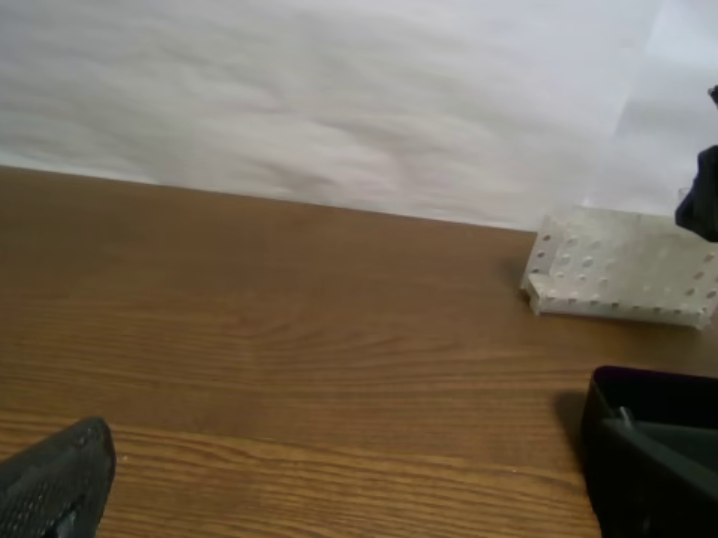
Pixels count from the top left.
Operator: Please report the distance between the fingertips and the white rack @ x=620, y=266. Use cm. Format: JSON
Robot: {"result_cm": 44.0}
